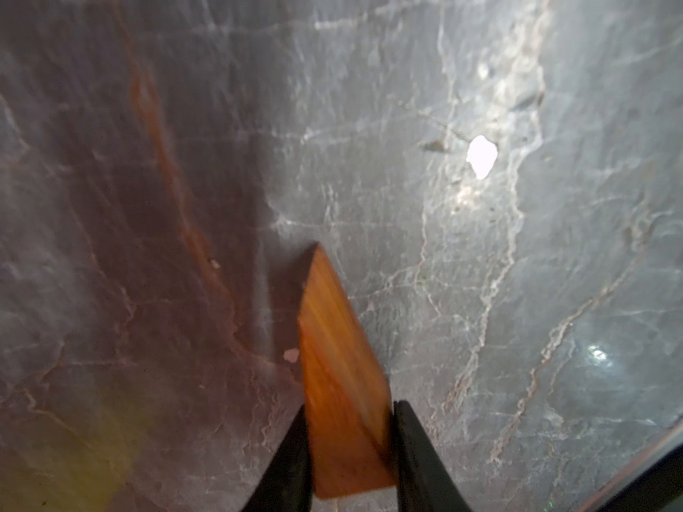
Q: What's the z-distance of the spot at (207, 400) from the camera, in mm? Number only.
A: 113
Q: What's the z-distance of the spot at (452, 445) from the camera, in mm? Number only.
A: 119
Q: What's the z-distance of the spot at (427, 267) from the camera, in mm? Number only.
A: 80
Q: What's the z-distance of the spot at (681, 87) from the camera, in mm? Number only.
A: 57
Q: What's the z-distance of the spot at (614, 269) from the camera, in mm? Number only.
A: 77
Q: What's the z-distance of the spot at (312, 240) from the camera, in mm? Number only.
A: 78
